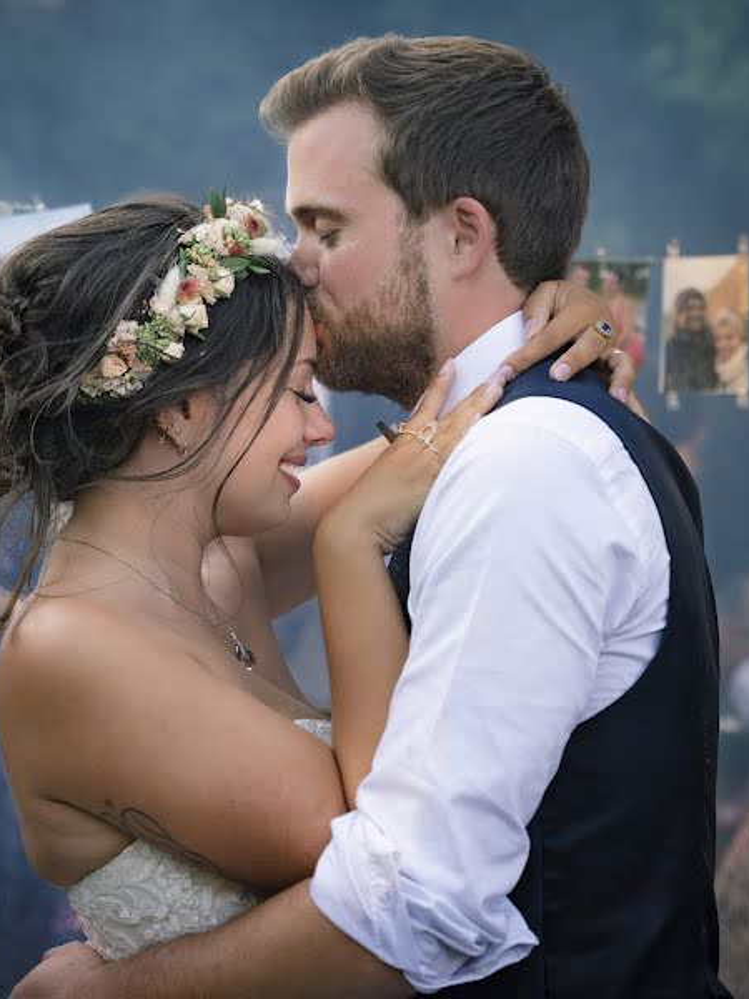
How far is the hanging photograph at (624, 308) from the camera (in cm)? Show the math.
Opposite edges: (635, 260), (635, 371)
Actual size ≈ 35.6 cm
Size in the image = 371 − 260 = 111 px
Focal length ≈ 1400 px
Distance from the camera = focal length × actual size / size in the image = 1400 × 35.6 / 111 = 449.0 cm
